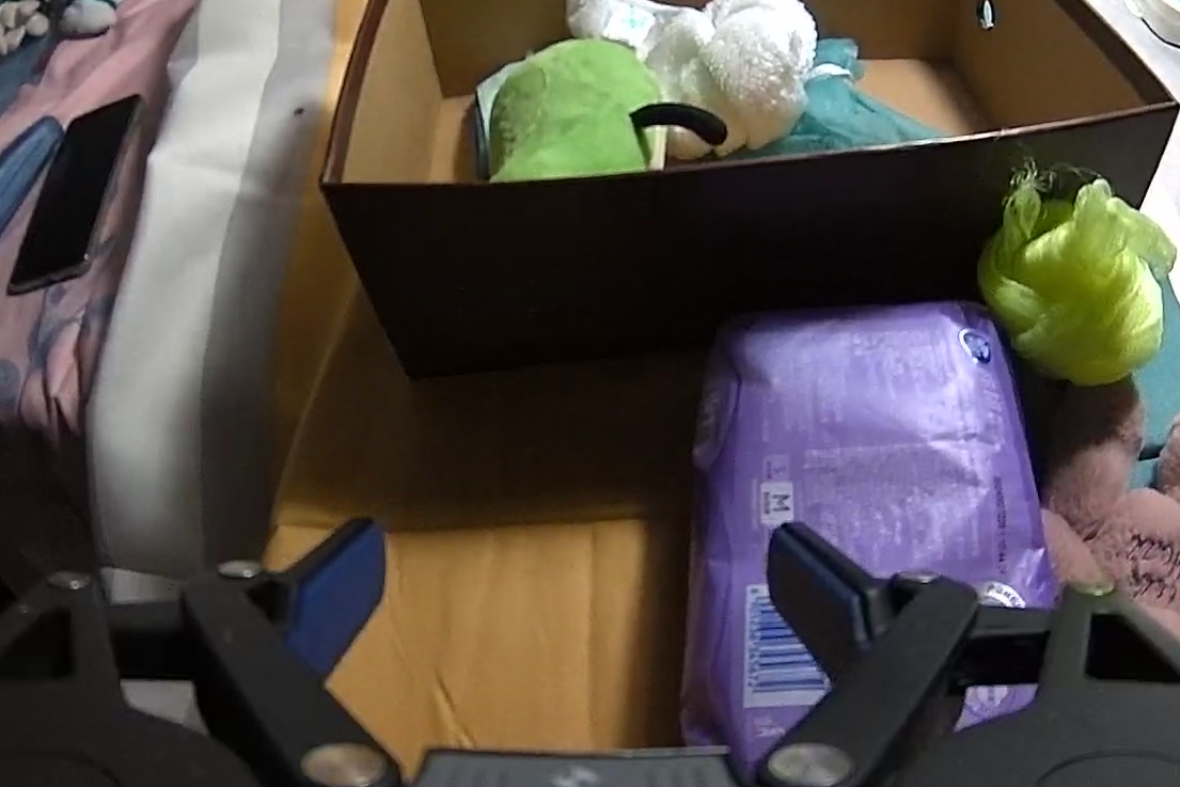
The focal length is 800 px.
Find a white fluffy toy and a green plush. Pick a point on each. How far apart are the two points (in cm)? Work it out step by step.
White fluffy toy: at (750, 57), depth ≈ 32.6 cm
Green plush: at (567, 126), depth ≈ 28.9 cm
Offset in the image plane ≈ 9.0 cm
Depth offset = 32.6 - 28.9 = 3.7 cm
Distance = sqrt(offset in the image plane^2 + depth offset^2) = sqrt(9.0^2 + 3.7^2) = 9.7 cm
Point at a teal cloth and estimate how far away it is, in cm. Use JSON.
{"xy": [856, 117], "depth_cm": 35.7}
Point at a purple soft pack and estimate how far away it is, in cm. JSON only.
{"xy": [860, 473], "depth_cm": 21.8}
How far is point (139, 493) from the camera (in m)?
0.332
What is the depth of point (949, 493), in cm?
20.7
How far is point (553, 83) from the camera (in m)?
0.302
